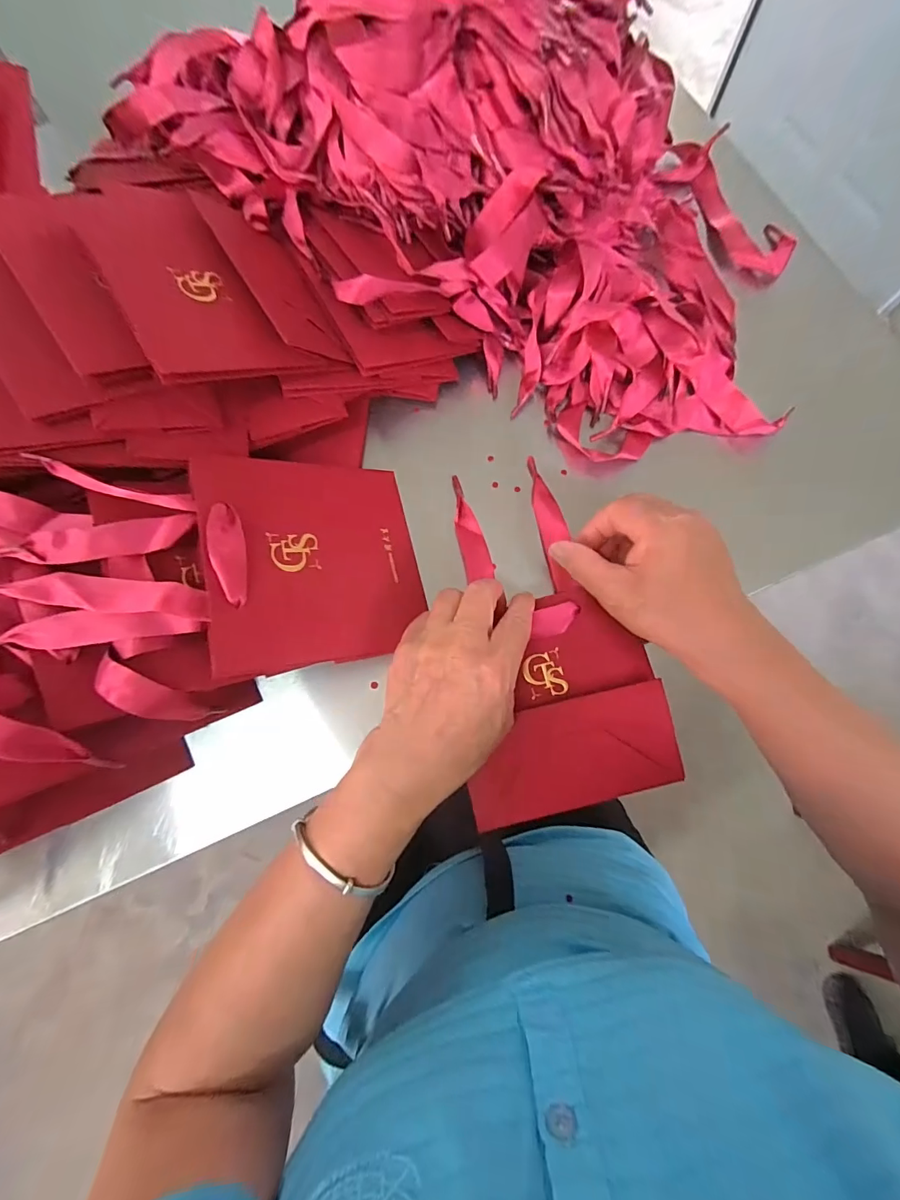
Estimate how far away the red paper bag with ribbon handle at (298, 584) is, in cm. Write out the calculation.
Opposite edges: (204, 569), (419, 571)
Real size: about 14.1 cm
Size in pixels = sqrt((419 - 204)^2 + (571 - 569)^2) = 215 px
Focal length: about 450 px
Distance = focal length * real size / size in pixels = 450 * 14.1 / 215 = 29.5 cm
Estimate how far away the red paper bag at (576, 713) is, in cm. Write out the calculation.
Opposite edges: (537, 601), (588, 807)
Real size: about 14.2 cm
Size in pixels = sqrt((588 - 537)^2 + (807 - 601)^2) = 212 px
Distance = focal length * real size / size in pixels = 450 * 14.2 / 212 = 30.1 cm
